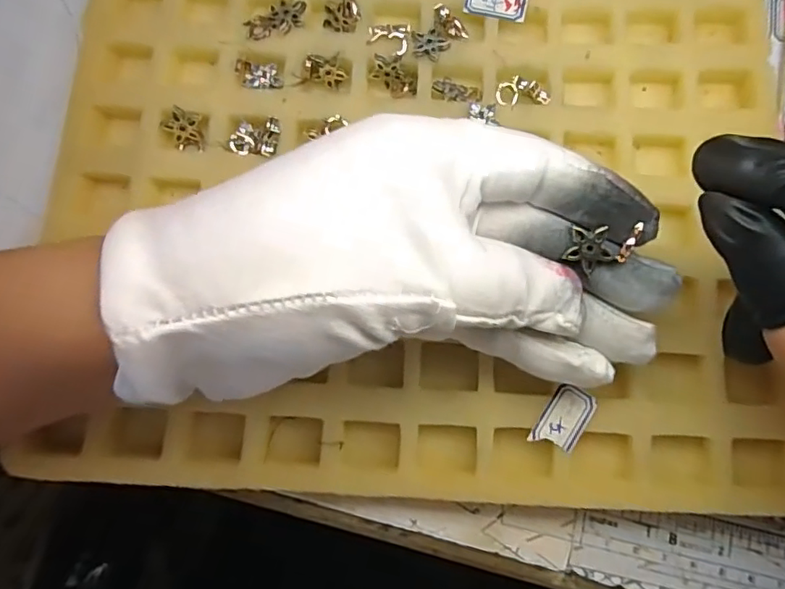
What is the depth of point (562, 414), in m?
0.183
